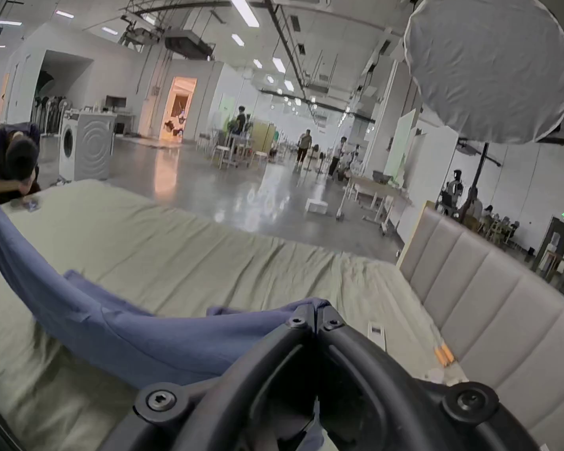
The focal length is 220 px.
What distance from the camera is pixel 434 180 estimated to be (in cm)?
231.3

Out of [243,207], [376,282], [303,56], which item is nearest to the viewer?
[376,282]

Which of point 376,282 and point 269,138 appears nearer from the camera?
point 376,282

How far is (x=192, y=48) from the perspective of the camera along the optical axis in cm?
520.6

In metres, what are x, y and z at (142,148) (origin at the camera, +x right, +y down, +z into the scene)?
(-3.731, -1.910, 4.988)

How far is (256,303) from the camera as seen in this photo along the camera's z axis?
622 mm

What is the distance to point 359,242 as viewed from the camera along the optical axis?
2676 millimetres

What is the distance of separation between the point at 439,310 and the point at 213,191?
3.232m

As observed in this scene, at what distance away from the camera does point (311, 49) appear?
6.060 metres

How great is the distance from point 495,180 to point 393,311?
32.777ft

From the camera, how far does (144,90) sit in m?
5.627

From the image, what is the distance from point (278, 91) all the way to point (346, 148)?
3.189m

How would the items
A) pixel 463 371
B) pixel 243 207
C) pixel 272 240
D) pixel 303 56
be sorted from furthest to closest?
pixel 303 56 > pixel 243 207 > pixel 272 240 > pixel 463 371

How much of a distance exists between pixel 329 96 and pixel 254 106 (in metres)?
2.710

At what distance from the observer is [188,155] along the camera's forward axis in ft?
17.707

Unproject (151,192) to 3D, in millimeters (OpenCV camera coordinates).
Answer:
(-1721, -402, 2638)

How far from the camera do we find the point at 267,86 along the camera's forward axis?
7.049m

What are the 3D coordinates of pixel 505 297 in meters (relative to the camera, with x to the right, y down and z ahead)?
(0.568, 0.207, 0.363)

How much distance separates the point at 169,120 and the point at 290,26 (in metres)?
5.101

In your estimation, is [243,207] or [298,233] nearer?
[298,233]

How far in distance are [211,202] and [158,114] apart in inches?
241.06

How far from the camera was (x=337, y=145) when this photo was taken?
6.872 meters
